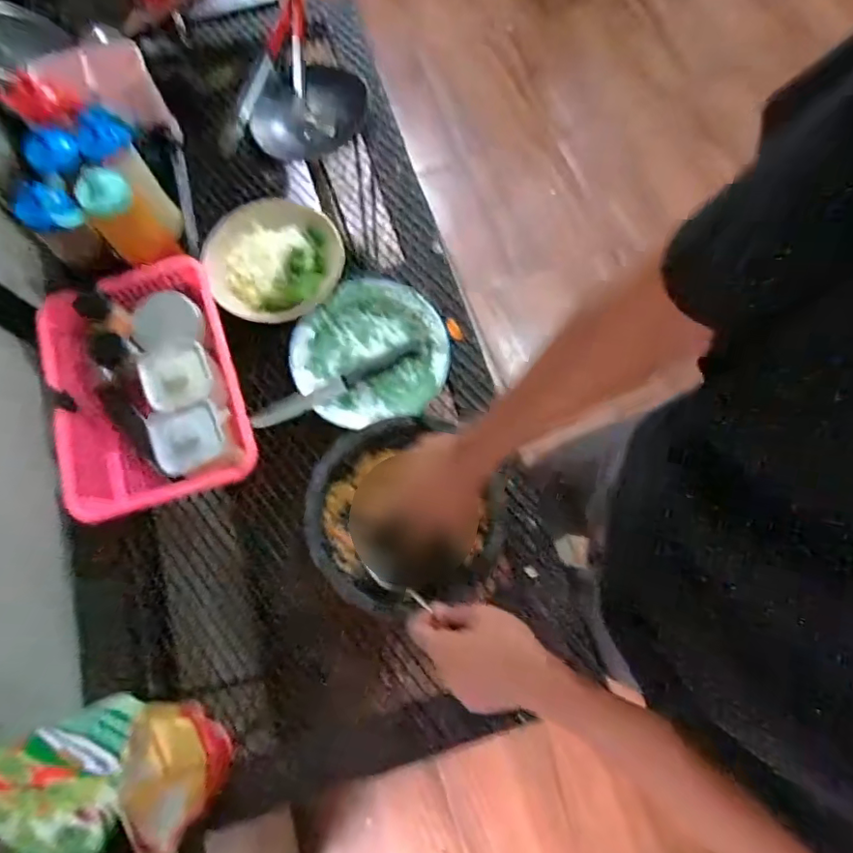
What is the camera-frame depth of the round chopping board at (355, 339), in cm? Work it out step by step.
Edges: (288, 353), (450, 352)
True span across the view ≈ 22.7 cm
Span in pixels = √((450 - 288)² + (353 - 352)²) = 162 px
Focal length ≈ 540 px
Distance from the camera = focal length × true span / span in pixels = 540 × 22.7 / 162 = 75.7 cm
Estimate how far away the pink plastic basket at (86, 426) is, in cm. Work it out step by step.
Edges: (104, 278), (167, 503)
True span across the view ≈ 30.6 cm
Span in pixels = √((167 - 104)² + (503 - 278)²) = 234 px
Distance from the camera = focal length × true span / span in pixels = 540 × 30.6 / 234 = 70.6 cm
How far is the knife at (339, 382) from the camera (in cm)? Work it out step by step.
Edges: (252, 426), (425, 344)
True span across the view ≈ 26.4 cm
Span in pixels = √((425 - 252)² + (426 - 344)²) = 191 px
Distance from the camera = focal length × true span / span in pixels = 540 × 26.4 / 191 = 74.6 cm
